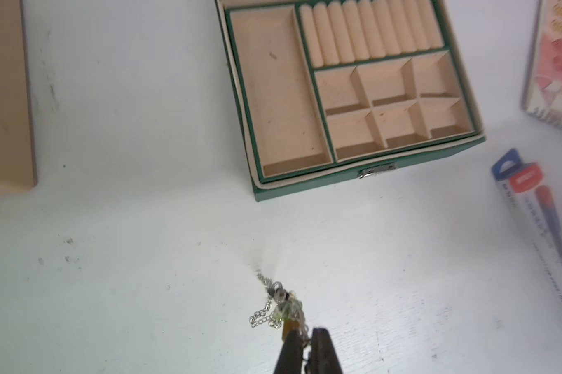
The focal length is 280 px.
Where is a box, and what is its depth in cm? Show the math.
Pixel: (353, 94)
Opposite edges: (230, 70), (450, 24)
Span in pixels = sqrt((450 - 230)^2 + (70 - 24)^2) = 225 px
True span: about 22.5 cm
Distance from the camera = focal length * true span / span in pixels = 280 * 22.5 / 225 = 28.0 cm
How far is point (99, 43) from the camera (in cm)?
28.8
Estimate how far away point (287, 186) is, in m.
0.239
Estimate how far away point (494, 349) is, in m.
0.301
